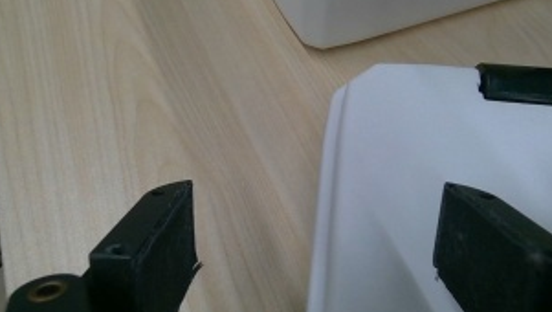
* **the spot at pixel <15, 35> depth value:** 8 in
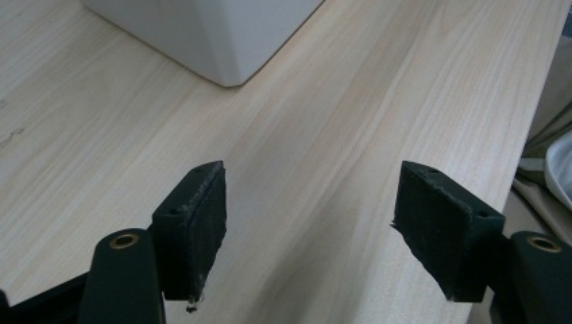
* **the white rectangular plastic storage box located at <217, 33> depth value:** 5 in
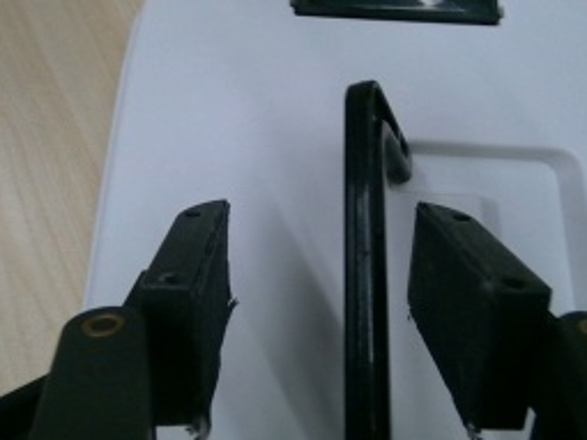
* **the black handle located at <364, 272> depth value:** 4 in
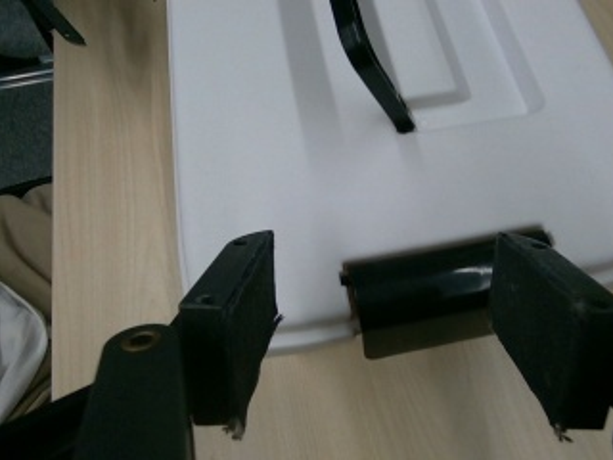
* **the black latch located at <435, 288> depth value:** 5 in
